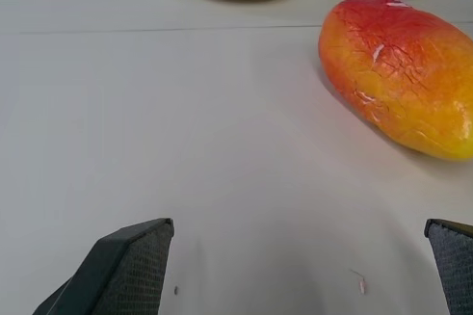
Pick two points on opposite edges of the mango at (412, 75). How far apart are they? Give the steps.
Real span ≈ 5.6 cm
Opposite edges: (383, 134), (441, 19)
Span in pixels = √((441 - 383)² + (134 - 19)²) = 129 px
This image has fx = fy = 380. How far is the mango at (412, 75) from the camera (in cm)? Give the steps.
Distance from the camera = focal length · real span / span in pixels = 380 · 5.6 / 129 = 16.5 cm
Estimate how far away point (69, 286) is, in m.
0.07
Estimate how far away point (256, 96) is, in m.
0.20
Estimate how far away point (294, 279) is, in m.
0.13
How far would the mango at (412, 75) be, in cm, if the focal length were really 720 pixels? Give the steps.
Distance from the camera = focal length · real span / span in pixels = 720 · 5.6 / 129 = 31.3 cm
